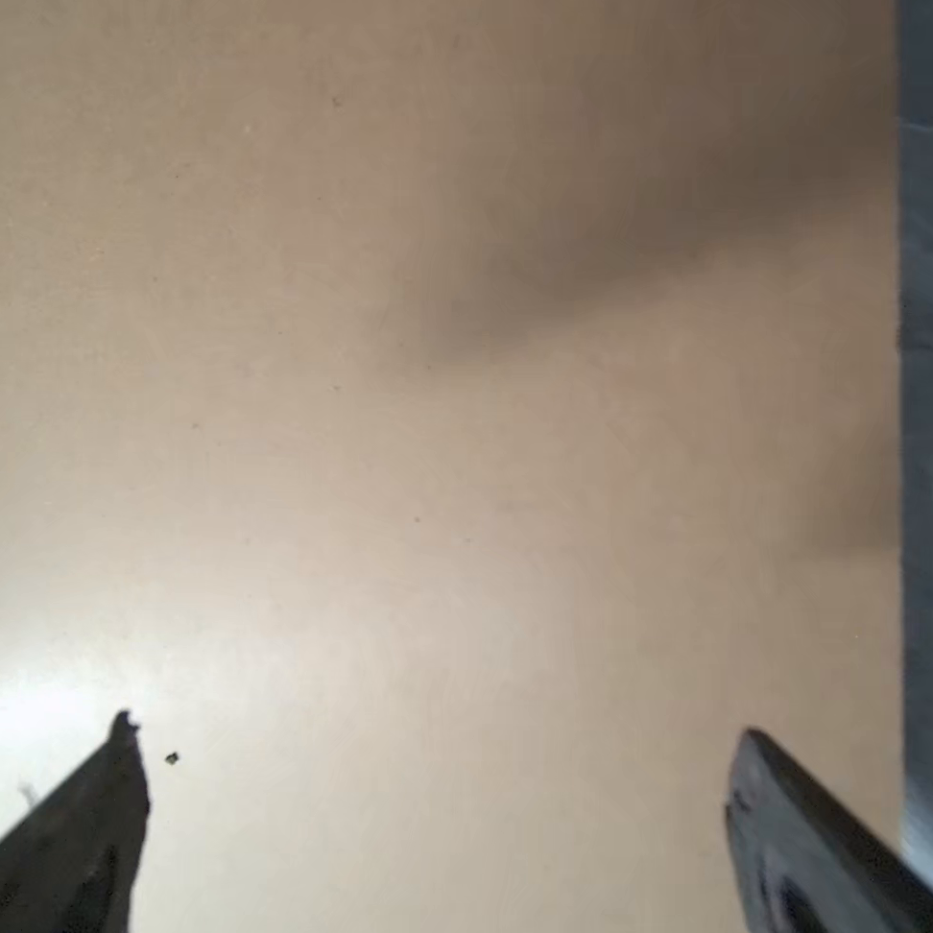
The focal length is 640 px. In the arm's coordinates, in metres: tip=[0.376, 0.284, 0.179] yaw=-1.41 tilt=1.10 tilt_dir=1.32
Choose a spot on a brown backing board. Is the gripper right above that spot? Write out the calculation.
Brown backing board: at (328, 197)
Spot straight below the gripper: (700, 659)
Gap right in the image ≈ -0.047 m
Gap up in the image ≈ 0.085 m
Image right, in the arm's axes = (cos(yaw), sin(yaw)) = (cos(-1.41), sin(-1.41)) = (0.160, -0.987)
Image up, in the arm's axes = (-sin(yaw), cos(yaw)) = (0.987, 0.160)
Move = gap right × image right + gap up × image up = -0.047 × (0.160, -0.987) + 0.085 × (0.987, 0.160) = (0.076, 0.060) m
Goal = tip + move = (0.376, 0.284) + (0.076, 0.060) = (0.452, 0.344) m
Length of the move = √(0.076² + 0.060²) = 0.097 m
Lined up (within 0.02 m)? 0.097 ≥ 0.02, so no
